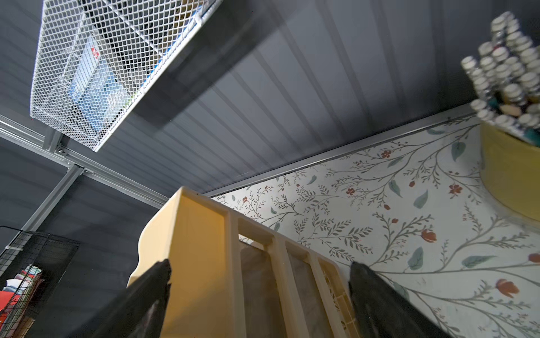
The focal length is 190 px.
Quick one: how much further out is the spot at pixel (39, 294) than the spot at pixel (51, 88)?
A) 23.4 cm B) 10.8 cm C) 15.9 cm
C)
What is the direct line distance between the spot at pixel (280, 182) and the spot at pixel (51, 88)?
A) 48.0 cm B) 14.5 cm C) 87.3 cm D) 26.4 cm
A)
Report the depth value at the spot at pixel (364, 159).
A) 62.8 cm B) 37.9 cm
B)
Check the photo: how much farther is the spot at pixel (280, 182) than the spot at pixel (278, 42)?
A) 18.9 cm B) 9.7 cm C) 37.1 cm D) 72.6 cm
A)
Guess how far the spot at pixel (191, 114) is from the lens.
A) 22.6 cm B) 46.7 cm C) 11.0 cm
B)
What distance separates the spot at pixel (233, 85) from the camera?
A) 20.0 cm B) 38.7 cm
B)
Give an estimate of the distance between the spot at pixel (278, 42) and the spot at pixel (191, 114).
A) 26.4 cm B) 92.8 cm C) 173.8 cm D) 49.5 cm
A)
